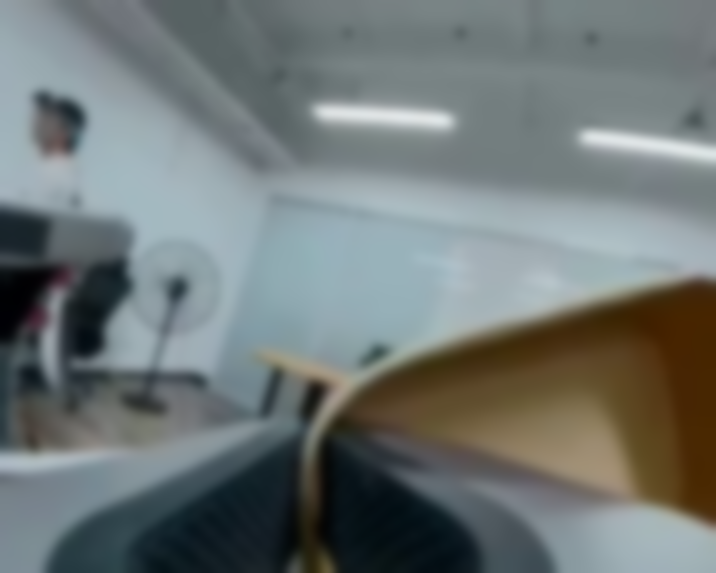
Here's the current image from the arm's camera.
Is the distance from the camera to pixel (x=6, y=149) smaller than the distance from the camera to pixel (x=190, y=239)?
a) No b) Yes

b)

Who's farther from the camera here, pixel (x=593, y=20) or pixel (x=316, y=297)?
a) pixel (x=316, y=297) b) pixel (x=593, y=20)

a)

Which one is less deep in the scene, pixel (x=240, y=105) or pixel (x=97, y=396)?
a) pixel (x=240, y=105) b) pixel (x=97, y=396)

b)

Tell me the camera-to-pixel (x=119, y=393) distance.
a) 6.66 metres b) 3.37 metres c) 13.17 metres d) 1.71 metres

b)

